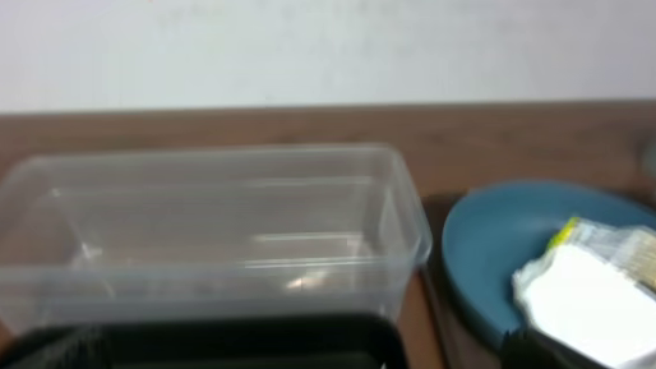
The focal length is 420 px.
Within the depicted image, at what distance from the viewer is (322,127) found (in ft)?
1.917

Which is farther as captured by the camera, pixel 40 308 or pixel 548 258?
pixel 548 258

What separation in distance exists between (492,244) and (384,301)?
15.1cm

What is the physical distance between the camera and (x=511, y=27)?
0.583 meters

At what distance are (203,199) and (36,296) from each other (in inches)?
5.96

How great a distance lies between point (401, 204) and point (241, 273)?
134mm

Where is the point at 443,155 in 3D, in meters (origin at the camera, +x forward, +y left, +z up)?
(0.530, -0.144, 0.036)

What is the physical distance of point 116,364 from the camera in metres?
0.295

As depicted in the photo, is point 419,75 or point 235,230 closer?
point 235,230

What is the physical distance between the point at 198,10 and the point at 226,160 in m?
0.294

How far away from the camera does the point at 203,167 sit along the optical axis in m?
0.357

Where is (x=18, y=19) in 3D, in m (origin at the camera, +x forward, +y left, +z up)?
(0.537, 0.412, 0.219)

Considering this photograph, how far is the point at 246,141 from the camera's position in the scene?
0.556m

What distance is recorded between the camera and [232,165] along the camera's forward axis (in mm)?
359

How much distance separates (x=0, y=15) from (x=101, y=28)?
129mm

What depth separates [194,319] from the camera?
0.285 meters

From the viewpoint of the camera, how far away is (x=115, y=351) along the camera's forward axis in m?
0.288

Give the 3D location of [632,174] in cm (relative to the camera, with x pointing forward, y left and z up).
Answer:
(50.1, -35.8, 1.2)

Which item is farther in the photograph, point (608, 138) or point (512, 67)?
point (512, 67)

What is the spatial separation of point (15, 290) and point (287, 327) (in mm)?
183

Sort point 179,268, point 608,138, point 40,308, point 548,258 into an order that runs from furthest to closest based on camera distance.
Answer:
point 608,138, point 548,258, point 40,308, point 179,268

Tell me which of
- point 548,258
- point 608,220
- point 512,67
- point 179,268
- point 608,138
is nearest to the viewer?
point 179,268

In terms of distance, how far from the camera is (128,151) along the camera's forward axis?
1.755 ft
